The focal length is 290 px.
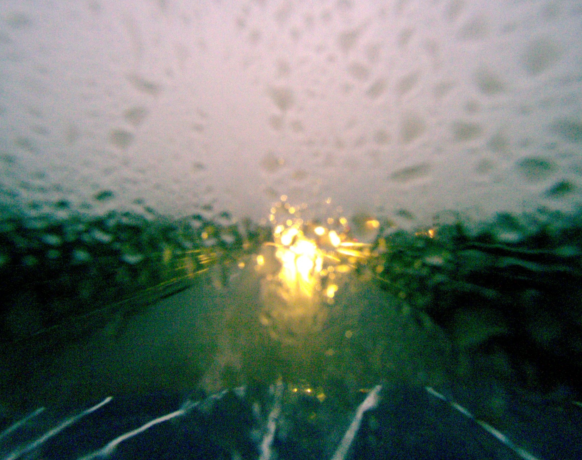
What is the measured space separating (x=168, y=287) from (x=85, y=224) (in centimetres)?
2698

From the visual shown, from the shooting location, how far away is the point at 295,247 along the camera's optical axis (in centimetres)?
3828

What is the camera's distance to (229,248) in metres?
26.7

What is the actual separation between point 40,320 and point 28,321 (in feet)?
0.76

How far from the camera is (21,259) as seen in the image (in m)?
22.6

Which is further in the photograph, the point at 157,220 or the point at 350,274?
the point at 157,220

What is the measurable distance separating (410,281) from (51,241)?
3589 cm

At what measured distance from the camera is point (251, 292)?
9038 mm

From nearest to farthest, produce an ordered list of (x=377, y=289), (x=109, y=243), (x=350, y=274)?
(x=377, y=289) → (x=350, y=274) → (x=109, y=243)

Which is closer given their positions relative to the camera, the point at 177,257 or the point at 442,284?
the point at 442,284

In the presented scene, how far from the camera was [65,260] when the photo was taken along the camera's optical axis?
28893mm

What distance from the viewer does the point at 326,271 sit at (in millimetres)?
14377

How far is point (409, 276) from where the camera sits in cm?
1092

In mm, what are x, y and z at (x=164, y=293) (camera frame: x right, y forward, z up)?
(-4375, 9679, -2182)

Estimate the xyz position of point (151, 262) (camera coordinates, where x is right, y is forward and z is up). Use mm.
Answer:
(-5941, 12037, -1368)

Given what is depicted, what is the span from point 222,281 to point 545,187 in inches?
448

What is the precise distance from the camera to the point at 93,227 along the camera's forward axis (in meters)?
30.1

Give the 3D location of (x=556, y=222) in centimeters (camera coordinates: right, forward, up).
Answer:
(5749, 6456, 144)

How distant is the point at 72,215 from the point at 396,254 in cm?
3375

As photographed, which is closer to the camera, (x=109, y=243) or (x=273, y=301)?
(x=273, y=301)

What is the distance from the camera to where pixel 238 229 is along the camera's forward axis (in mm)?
71253

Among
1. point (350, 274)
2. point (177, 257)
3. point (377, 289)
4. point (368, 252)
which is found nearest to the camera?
point (377, 289)

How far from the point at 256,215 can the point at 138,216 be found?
1129 inches
